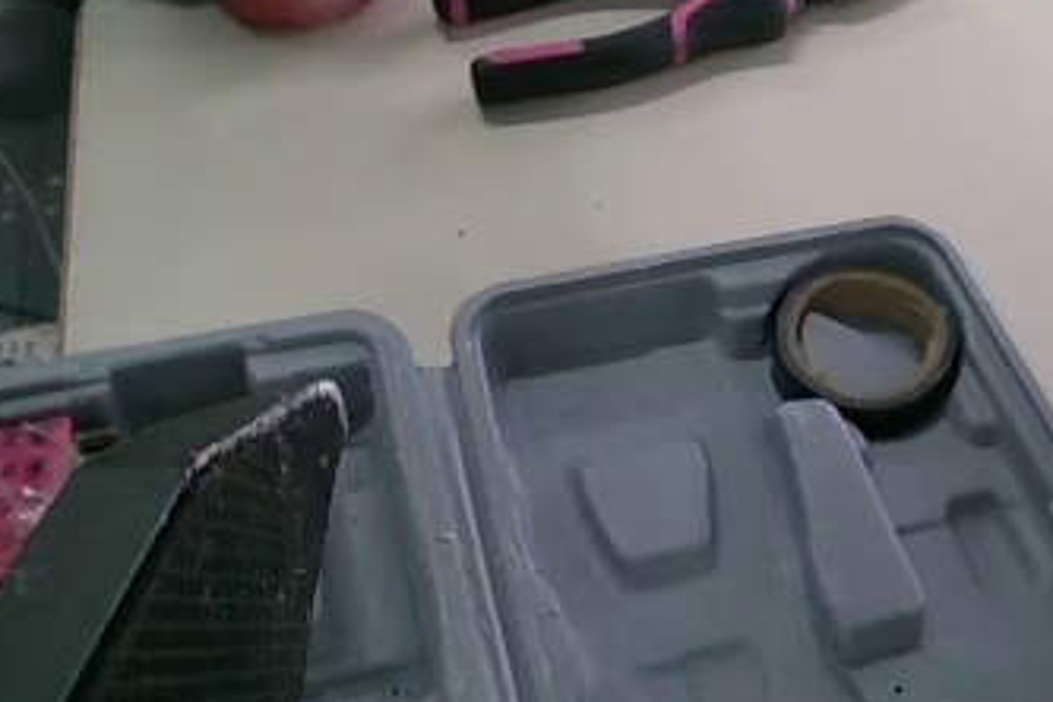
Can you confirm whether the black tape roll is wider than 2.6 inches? No
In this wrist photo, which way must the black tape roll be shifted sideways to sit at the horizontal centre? Left
